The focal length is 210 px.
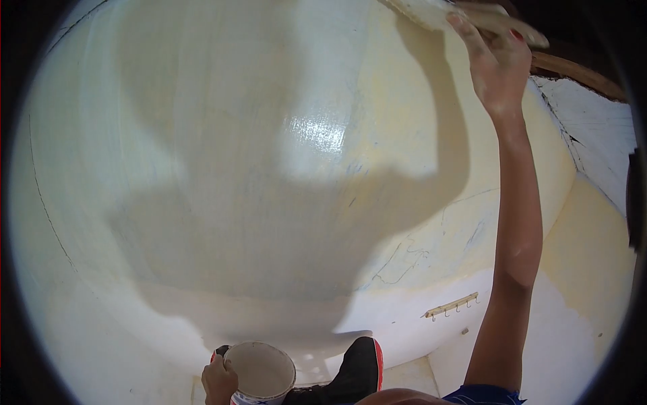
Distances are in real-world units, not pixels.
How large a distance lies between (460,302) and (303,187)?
3.435ft

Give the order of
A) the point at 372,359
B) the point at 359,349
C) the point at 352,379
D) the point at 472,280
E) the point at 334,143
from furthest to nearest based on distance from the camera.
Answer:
1. the point at 472,280
2. the point at 359,349
3. the point at 372,359
4. the point at 352,379
5. the point at 334,143

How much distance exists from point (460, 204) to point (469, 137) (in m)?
0.165

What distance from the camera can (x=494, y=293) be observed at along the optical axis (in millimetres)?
219

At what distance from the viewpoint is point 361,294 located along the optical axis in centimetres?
54.0

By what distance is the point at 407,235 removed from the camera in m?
0.430

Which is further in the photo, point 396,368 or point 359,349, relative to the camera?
point 396,368

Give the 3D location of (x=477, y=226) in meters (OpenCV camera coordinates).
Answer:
(0.435, 0.071, 0.484)

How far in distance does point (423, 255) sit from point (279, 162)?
1.393 feet

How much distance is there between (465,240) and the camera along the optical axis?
505mm

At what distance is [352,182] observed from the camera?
334 mm

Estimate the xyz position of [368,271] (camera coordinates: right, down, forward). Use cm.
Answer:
(9.8, 16.8, 47.8)

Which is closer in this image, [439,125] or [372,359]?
[439,125]

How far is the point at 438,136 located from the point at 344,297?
0.460 m

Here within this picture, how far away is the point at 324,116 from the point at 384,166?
12.9 centimetres

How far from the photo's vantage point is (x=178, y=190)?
0.916 ft

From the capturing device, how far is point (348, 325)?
0.680m

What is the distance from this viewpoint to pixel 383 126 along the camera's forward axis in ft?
0.954

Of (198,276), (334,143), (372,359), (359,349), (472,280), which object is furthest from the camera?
(472,280)

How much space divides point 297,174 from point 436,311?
90.5cm

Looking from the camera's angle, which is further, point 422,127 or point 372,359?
point 372,359

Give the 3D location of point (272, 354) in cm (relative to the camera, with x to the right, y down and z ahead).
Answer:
(-15.1, 41.5, 43.5)

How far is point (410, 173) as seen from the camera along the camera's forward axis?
34.6 centimetres
